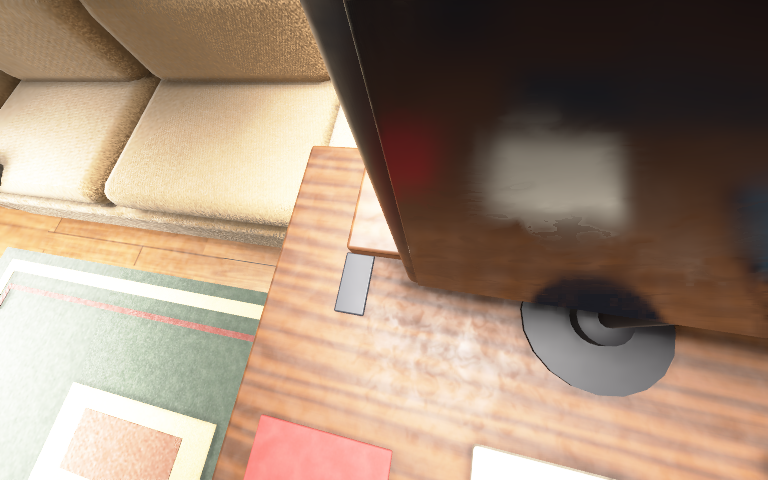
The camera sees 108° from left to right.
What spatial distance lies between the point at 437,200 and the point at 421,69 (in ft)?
0.271

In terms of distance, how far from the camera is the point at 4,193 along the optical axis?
1576 mm

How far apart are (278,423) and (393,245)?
20.45 inches

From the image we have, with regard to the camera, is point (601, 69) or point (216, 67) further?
point (216, 67)

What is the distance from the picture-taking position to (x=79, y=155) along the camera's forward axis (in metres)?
1.338

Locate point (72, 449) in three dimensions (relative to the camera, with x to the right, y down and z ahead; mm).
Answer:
(-1527, 1027, 1386)

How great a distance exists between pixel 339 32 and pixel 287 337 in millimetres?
705

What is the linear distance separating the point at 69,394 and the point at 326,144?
1889 mm

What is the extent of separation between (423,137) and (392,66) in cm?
3.2

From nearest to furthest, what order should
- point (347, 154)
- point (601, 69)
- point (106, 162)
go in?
point (601, 69) → point (347, 154) → point (106, 162)

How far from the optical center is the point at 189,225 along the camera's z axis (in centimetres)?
133.4

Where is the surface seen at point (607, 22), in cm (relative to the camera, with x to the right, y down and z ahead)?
(5.0, -4.9, 6.3)

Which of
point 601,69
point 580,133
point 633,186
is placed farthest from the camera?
point 633,186

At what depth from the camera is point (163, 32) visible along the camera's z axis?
3.699 ft

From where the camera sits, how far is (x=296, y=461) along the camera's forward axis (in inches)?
23.09

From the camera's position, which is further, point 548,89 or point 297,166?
point 297,166

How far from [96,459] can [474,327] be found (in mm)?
1934

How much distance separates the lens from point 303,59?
1.129 metres

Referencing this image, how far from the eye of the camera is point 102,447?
136.6 centimetres

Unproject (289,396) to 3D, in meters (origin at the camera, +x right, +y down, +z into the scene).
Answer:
(-0.213, 0.353, 0.638)

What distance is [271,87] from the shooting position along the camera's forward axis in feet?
4.199

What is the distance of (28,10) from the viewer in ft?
3.789
